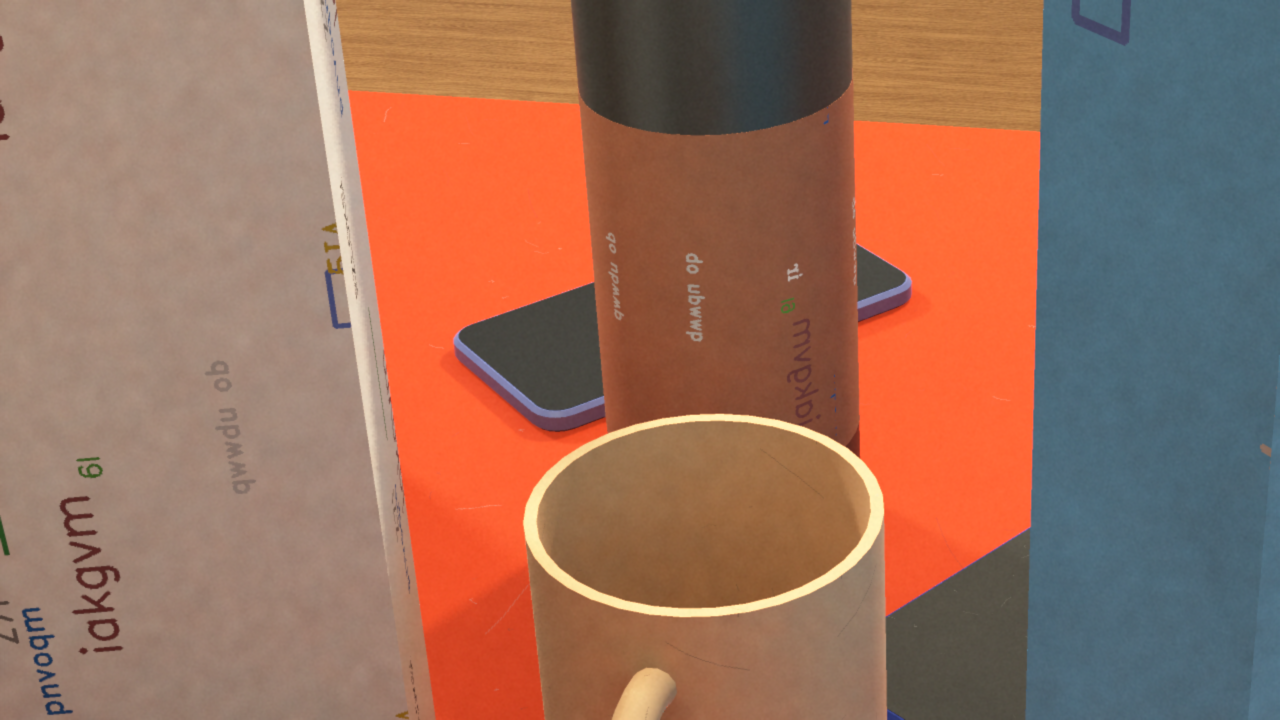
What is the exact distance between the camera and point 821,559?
1.876ft

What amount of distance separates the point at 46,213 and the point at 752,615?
6.78 inches

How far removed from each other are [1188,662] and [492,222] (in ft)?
1.817

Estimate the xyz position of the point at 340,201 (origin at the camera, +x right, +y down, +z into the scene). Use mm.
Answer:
(-64, -34, 490)

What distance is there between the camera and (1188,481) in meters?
0.363

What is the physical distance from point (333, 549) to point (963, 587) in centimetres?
21.5

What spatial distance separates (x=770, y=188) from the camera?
0.610 metres

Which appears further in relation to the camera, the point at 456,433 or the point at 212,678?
the point at 456,433

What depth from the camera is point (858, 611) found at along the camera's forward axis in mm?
517

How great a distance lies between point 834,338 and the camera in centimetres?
64.7

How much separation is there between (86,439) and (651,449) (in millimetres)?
141

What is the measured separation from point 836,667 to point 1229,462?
0.588ft

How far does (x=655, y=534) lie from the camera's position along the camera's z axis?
580 mm

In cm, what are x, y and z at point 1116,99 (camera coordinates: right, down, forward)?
(7.3, -4.0, 34.8)

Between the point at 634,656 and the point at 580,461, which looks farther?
the point at 580,461

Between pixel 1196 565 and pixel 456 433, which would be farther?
pixel 456 433

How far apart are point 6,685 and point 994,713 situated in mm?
254

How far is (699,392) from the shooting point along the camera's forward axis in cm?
64.0

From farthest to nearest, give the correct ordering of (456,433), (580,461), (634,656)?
(456,433), (580,461), (634,656)

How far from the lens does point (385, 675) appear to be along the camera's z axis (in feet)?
1.767

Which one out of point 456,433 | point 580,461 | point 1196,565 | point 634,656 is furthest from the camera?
point 456,433

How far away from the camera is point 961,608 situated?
2.134ft

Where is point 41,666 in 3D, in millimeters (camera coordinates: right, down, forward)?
(-139, 71, 532)
